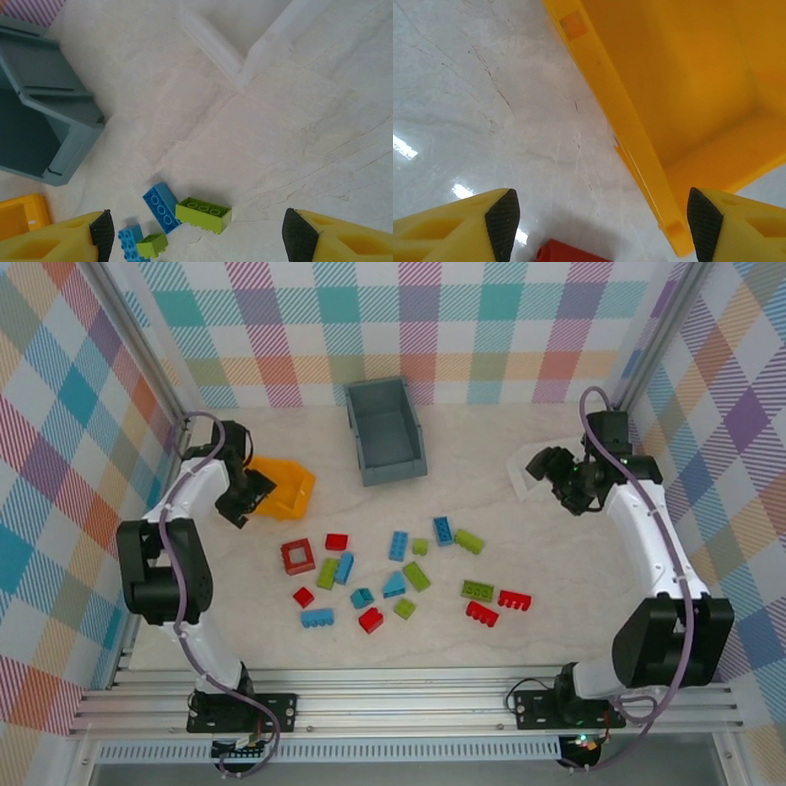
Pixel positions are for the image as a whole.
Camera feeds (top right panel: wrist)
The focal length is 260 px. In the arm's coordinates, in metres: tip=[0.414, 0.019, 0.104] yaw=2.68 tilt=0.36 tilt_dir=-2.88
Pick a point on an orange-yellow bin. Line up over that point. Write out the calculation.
Orange-yellow bin: at (592, 76)
Where the gripper would land: (568, 132)
Gap right in the image ≈ -0.003 m
Gap up in the image ≈ 0.045 m
Image right, in the arm's axes = (cos(yaw), sin(yaw)) = (cos(2.68), sin(2.68)) = (-0.895, 0.445)
Image up, in the arm's axes = (-sin(yaw), cos(yaw)) = (-0.445, -0.895)
Move = gap right * image right + gap up * image up = -0.003 * (-0.895, 0.445) + 0.045 * (-0.445, -0.895) = (-0.017, -0.042) m
Goal = tip + move = (0.414, 0.019) + (-0.017, -0.042) = (0.397, -0.023) m
Length of the move = sqrt((-0.017)^2 + (-0.042)^2) = 0.045 m
Already lined up (within 0.02 m)? 0.045 >= 0.02, so no
